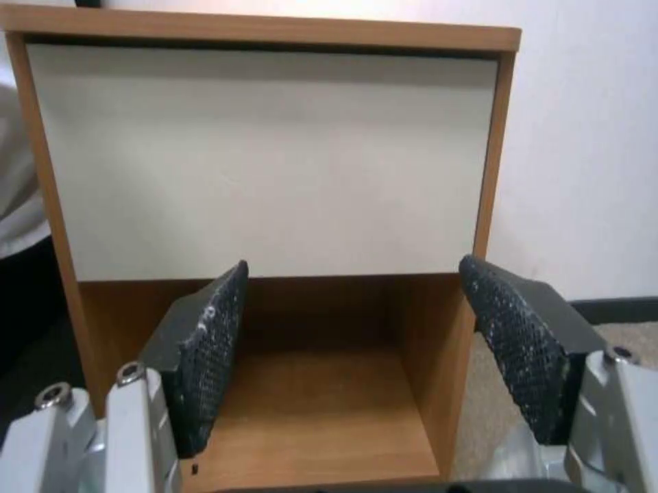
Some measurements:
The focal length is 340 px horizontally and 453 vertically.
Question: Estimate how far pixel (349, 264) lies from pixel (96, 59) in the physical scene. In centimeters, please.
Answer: 23.9 cm

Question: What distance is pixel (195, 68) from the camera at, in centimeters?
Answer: 25.9 cm

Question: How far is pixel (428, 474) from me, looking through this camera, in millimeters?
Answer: 424 mm

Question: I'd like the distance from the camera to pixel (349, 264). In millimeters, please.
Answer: 320 mm

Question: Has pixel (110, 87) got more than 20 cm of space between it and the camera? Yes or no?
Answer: yes

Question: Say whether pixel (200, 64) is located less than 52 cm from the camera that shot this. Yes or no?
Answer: yes

